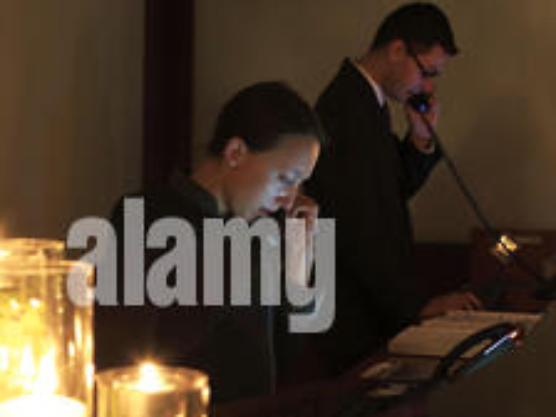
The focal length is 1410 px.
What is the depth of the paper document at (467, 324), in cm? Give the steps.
Edge pixels: (391, 353), (539, 314)
Real size ≈ 38.9 cm
Size in the image = √((539 - 391)² + (353 - 314)²) = 153 px
Depth = focal length × real size / size in the image = 1410 × 38.9 / 153 = 358.5 cm
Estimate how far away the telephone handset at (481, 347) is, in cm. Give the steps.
Edge pixels: (431, 378), (520, 324)
Real size ≈ 23.7 cm
Size in the image = √((520 - 431)² + (378 - 324)²) = 104 px
Depth = focal length × real size / size in the image = 1410 × 23.7 / 104 = 321.3 cm
